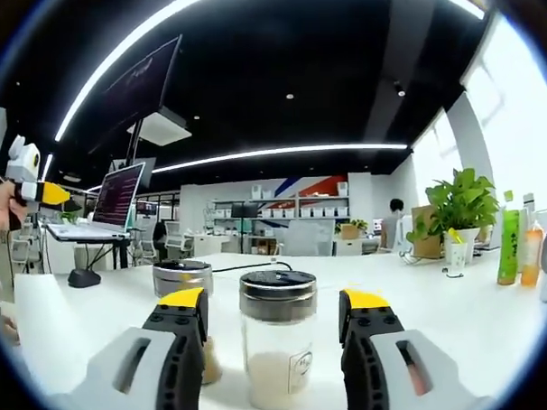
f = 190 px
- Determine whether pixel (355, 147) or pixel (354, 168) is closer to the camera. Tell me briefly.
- Measured from the camera, the closer of pixel (355, 147) and pixel (354, 168) is pixel (355, 147).
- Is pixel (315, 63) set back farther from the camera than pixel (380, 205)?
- no
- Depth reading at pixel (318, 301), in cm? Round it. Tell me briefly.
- From where the picture was taken, pixel (318, 301) is about 36 centimetres away.
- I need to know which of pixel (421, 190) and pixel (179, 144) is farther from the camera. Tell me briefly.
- Between pixel (421, 190) and pixel (179, 144), the more distant from the lens is pixel (179, 144).
